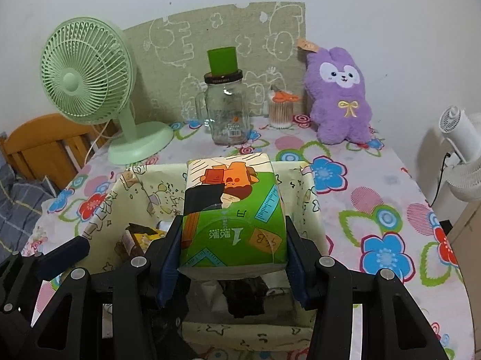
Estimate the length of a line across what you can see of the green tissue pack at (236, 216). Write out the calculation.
Physical size ≈ 5.1 cm
Opposite edges: (183, 219), (284, 214)
Size in the image = √((284 − 183)² + (219 − 214)²) = 101 px
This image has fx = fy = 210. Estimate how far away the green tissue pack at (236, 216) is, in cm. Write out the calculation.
Distance = focal length × physical size / size in the image = 210 × 5.1 / 101 = 10.6 cm
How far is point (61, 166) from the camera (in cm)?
66.8
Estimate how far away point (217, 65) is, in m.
0.337
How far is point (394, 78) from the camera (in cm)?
40.2
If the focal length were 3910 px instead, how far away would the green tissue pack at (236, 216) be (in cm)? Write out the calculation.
Distance = focal length × physical size / size in the image = 3910 × 5.1 / 101 = 197.4 cm
